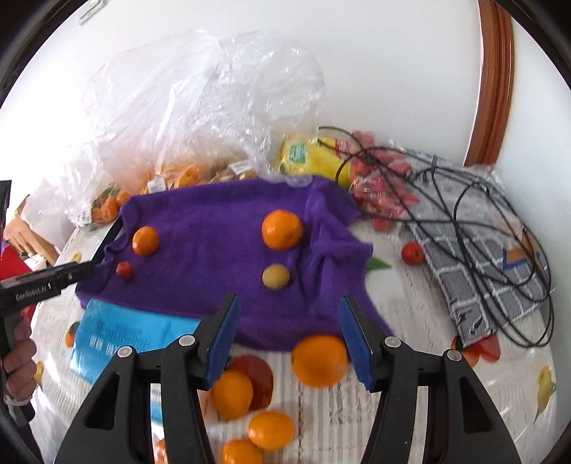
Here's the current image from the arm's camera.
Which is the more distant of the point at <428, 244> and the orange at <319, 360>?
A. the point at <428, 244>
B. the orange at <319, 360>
A.
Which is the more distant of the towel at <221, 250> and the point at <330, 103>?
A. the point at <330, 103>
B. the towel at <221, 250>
A.
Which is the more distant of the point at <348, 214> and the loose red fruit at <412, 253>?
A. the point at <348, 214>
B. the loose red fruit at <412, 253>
A.
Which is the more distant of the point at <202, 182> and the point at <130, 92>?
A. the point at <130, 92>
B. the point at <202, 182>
B.
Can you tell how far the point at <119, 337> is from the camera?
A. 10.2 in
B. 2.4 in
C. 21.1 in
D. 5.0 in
D.
